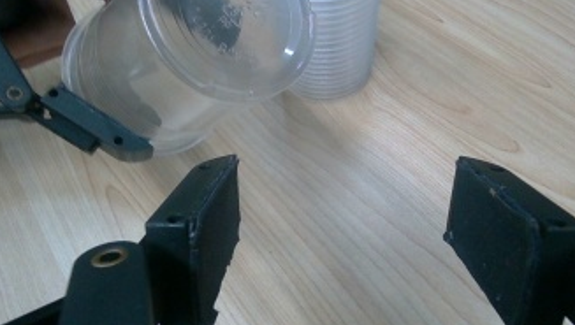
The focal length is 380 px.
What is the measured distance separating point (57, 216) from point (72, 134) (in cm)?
12.4

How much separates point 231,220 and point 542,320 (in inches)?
2.74

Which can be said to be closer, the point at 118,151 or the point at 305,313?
the point at 118,151

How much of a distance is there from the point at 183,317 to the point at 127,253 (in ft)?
0.055

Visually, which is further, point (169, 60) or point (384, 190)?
point (384, 190)

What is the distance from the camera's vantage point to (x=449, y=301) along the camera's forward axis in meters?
0.200

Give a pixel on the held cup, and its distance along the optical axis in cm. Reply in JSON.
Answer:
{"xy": [199, 53], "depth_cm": 14.9}

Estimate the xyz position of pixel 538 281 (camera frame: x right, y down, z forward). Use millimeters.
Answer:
(48, 23, 69)

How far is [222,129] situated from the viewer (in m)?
0.274

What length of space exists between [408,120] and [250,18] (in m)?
0.150

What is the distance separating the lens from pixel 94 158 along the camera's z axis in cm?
26.9

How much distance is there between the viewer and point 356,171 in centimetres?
24.7

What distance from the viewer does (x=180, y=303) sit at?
74 mm

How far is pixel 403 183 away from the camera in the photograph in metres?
0.239

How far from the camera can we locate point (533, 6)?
312 millimetres

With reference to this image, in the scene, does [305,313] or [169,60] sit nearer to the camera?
[169,60]

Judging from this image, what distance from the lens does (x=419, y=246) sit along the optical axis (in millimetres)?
217

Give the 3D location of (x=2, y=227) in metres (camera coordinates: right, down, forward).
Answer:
(-0.180, 0.041, 0.248)
